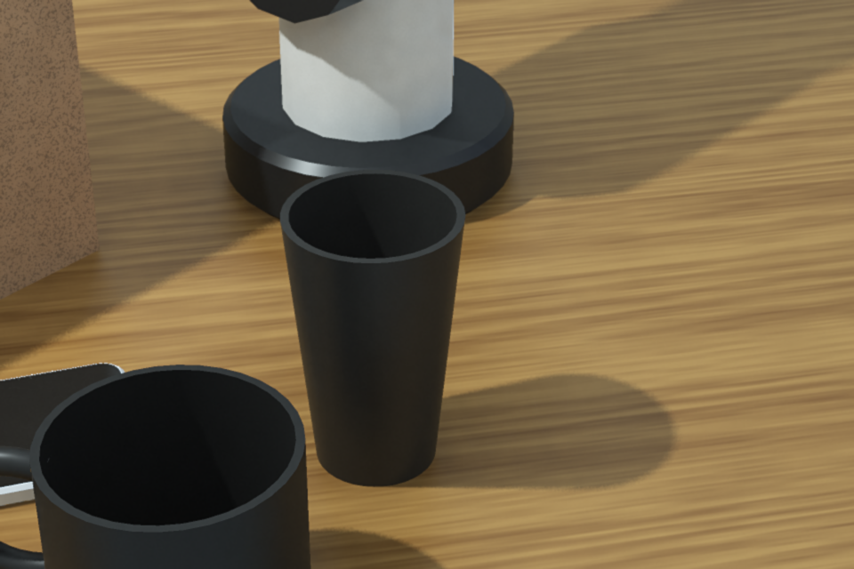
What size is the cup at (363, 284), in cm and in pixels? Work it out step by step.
True size ≈ 11.6 cm
Edge pixels: (339, 479), (378, 169)
Size in pixels = √((378 − 339)² + (479 − 169)²) = 312 px
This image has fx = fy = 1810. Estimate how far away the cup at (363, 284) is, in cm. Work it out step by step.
Depth = focal length × true size ÷ size in pixels = 1810 × 11.6 ÷ 312 = 67.3 cm
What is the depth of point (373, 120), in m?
0.824
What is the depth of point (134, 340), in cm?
75.4
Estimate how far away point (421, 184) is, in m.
0.658
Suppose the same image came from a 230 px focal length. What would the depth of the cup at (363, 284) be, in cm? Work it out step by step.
Depth = focal length × true size ÷ size in pixels = 230 × 11.6 ÷ 312 = 8.6 cm
